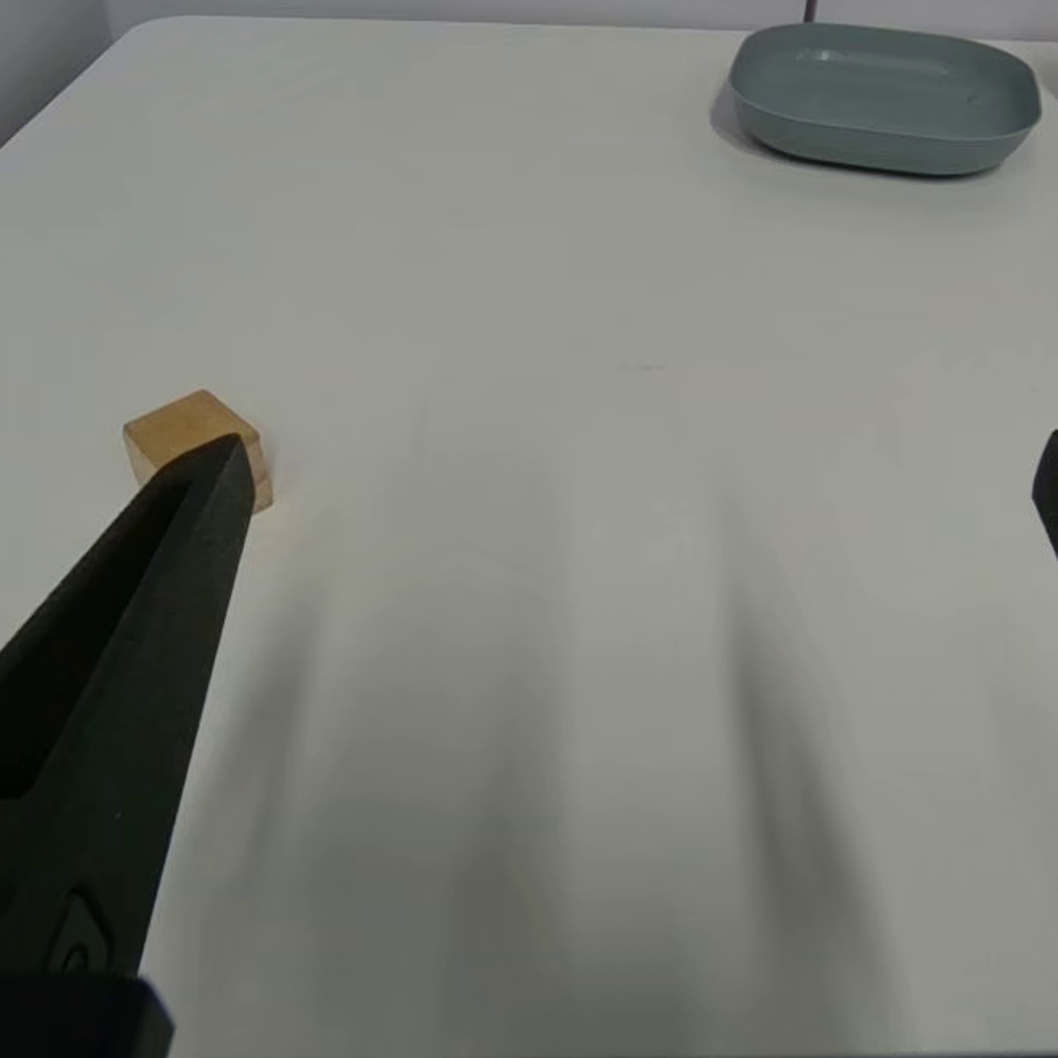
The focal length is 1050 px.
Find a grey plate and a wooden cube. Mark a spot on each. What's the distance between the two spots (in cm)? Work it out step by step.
Grey plate: pixel (868, 97), depth ≈ 50.0 cm
Wooden cube: pixel (157, 428), depth ≈ 26.3 cm
Offset in the image plane ≈ 30.4 cm
Depth offset = 50.0 - 26.3 = 23.7 cm
Total distance = √(offset in the image plane² + depth offset²) = √(30.4² + 23.7²) = 38.5 cm
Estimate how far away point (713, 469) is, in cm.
29.6
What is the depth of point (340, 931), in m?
0.19
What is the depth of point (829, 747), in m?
0.23
